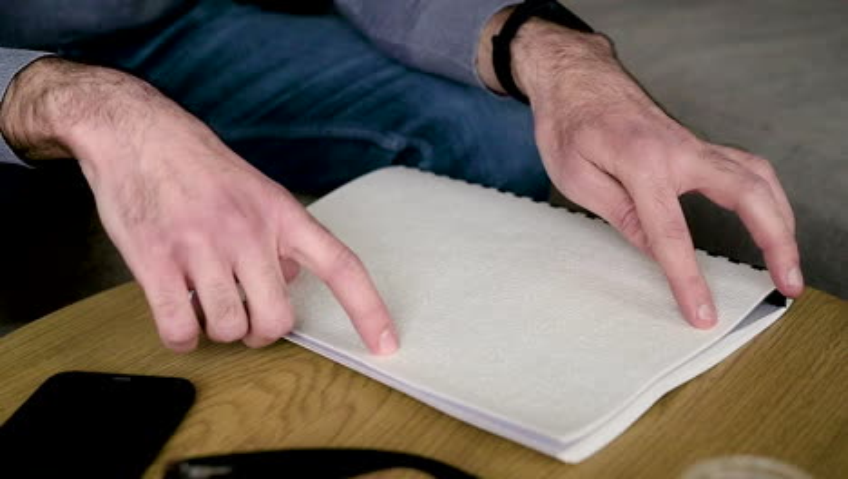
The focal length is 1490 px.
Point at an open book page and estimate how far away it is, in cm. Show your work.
Location: (510, 307)
Endpoints: (303, 274), (713, 343)
Size in pixels = √((713 - 303)² + (343 - 274)²) = 416 px
Actual size ≈ 25.0 cm
Depth = focal length × actual size / size in pixels = 1490 × 25.0 / 416 = 89.5 cm
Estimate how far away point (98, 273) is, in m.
1.311
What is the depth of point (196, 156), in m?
0.880
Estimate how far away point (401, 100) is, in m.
1.340
